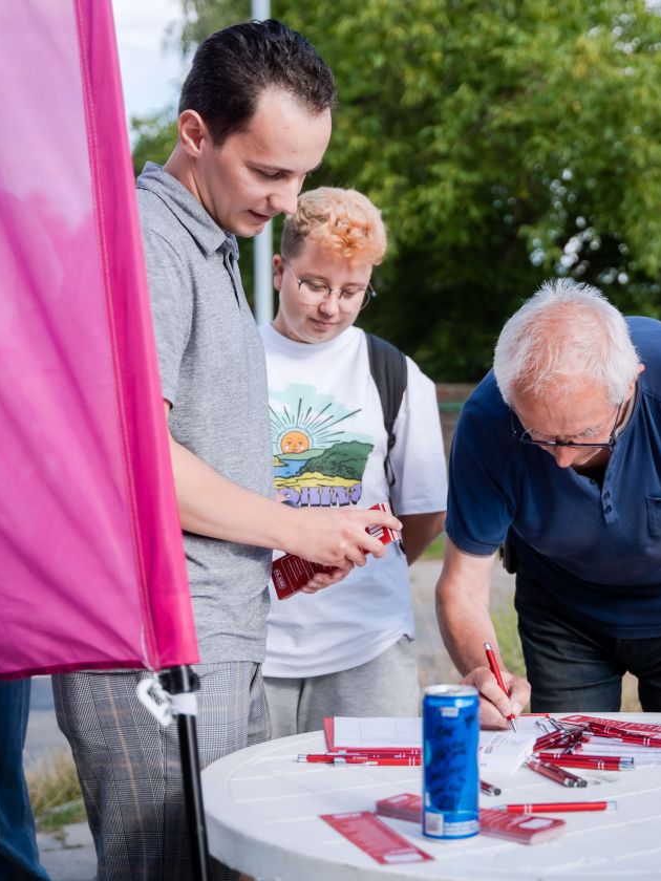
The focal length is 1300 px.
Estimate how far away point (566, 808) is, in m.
1.957
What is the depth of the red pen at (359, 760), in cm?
227.5
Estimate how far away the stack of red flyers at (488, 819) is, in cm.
181.8
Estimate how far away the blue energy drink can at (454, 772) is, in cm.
175.2
